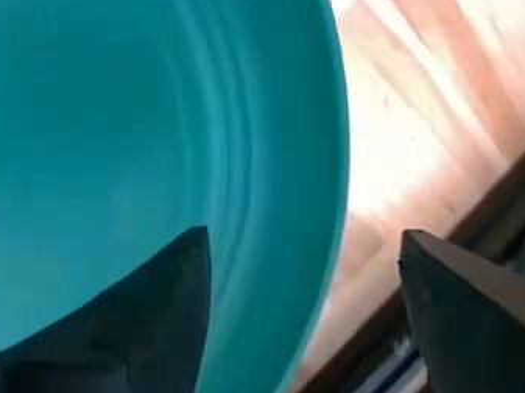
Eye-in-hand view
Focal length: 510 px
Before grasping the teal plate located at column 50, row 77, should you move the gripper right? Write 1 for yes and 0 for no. 0
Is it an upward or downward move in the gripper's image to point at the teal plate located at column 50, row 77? Up.
